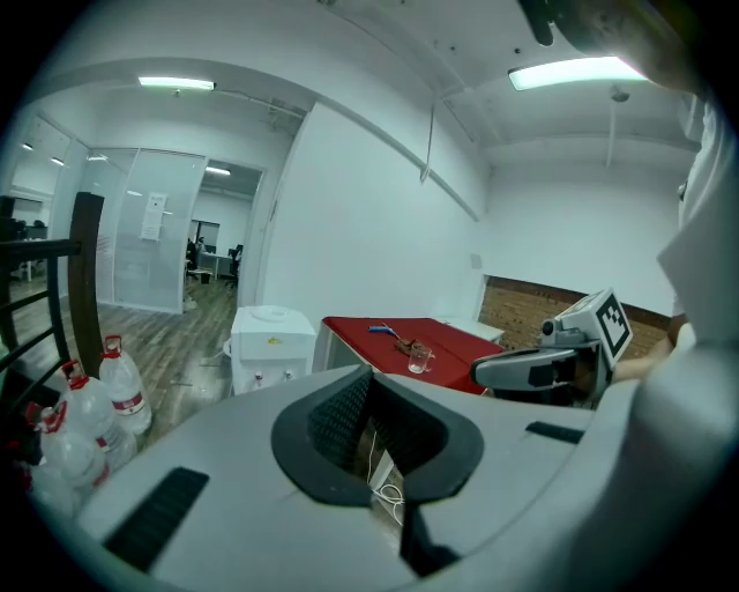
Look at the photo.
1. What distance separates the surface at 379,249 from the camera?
Roughly 125.2cm
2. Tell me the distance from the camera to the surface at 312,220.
Roughly 94.4cm
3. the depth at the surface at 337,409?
Roughly 7.2cm
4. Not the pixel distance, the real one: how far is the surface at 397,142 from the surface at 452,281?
Roughly 149.6cm
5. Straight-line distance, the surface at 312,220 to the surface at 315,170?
Roughly 30.6cm
